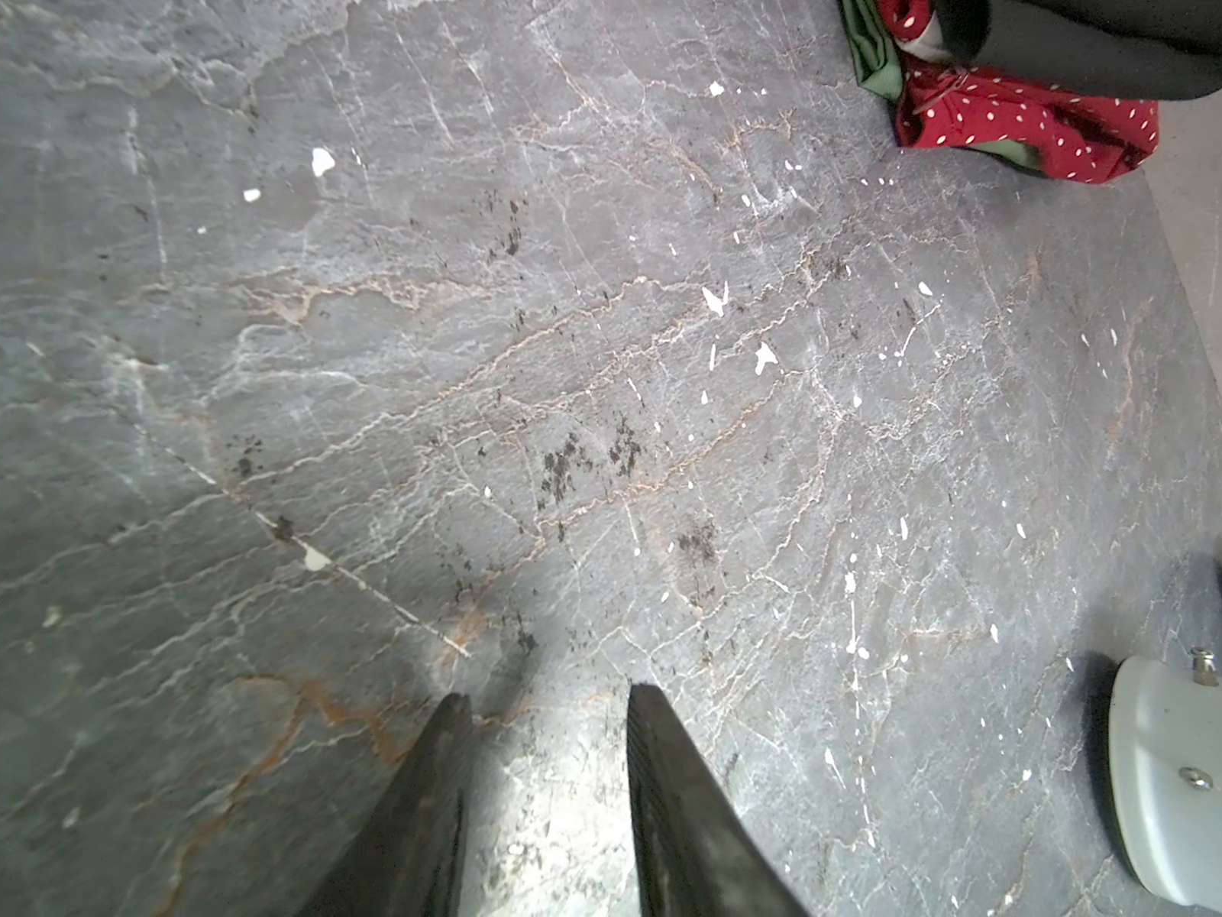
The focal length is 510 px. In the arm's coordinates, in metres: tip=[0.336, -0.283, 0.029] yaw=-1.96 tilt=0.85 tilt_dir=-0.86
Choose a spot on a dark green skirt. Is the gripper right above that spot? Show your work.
Dark green skirt: at (872, 56)
Spot straight below the gripper: (552, 729)
Offset right in the picture: about 0.155 m
Offset up in the picture: about 0.229 m
Picture right, in the arm's axes = (cos(yaw), sin(yaw)) = (cos(-1.96), sin(-1.96)) = (-0.379, -0.925)
Picture up, in the arm's axes = (-sin(yaw), cos(yaw)) = (0.925, -0.379)
Move = offset right * picture right + offset up * picture up = 0.155 * (-0.379, -0.925) + 0.229 * (0.925, -0.379) = (0.153, -0.230) m
Target = tip + move = (0.336, -0.283) + (0.153, -0.230) = (0.489, -0.513) m
Distance to move = sqrt(0.153^2 + (-0.230)^2) = 0.276 m
Lined up (within 0.02 m)? 0.276 >= 0.02, so no
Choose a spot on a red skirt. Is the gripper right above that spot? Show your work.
Red skirt: at (1010, 118)
Spot straight below the gripper: (552, 729)
Offset right in the picture: about 0.224 m
Offset up in the picture: about 0.214 m
Picture right, in the arm's axes = (cos(yaw), sin(yaw)) = (cos(-1.96), sin(-1.96)) = (-0.379, -0.925)
Picture up, in the arm's axes = (-sin(yaw), cos(yaw)) = (0.925, -0.379)
Move = offset right * picture right + offset up * picture up = 0.224 * (-0.379, -0.925) + 0.214 * (0.925, -0.379) = (0.113, -0.288) m
Target = tip + move = (0.336, -0.283) + (0.113, -0.288) = (0.449, -0.571) m
Distance to move = sqrt(0.113^2 + (-0.288)^2) = 0.309 m
Lined up (within 0.02 m)? 0.309 >= 0.02, so no
